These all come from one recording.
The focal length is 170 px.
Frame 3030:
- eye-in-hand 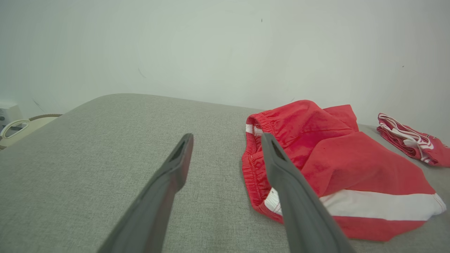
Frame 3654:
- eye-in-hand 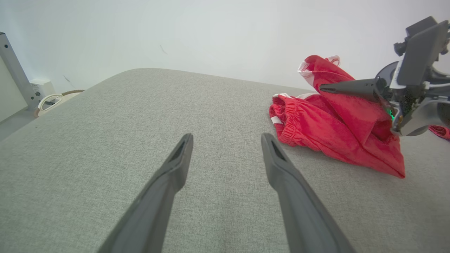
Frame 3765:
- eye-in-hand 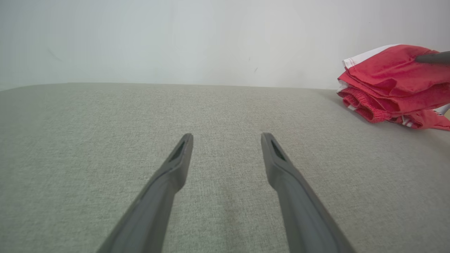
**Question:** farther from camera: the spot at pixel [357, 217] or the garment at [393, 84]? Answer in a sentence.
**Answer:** That's the garment at [393, 84].

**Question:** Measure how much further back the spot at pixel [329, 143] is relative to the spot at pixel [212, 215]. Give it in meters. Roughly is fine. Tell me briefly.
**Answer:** Around 0.09 metres deeper.

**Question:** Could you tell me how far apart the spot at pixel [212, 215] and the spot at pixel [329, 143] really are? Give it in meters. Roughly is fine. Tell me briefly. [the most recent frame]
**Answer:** Around 0.18 metres.

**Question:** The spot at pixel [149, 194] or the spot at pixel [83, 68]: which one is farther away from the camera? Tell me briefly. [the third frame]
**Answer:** Looks like the spot at pixel [83, 68].

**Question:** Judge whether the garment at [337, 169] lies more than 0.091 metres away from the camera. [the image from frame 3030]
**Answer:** Yes.

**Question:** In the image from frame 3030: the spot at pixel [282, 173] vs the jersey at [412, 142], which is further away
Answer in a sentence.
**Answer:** The jersey at [412, 142] lies farther out.

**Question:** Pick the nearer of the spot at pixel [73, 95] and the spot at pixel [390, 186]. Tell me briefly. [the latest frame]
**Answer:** Going with the spot at pixel [390, 186].

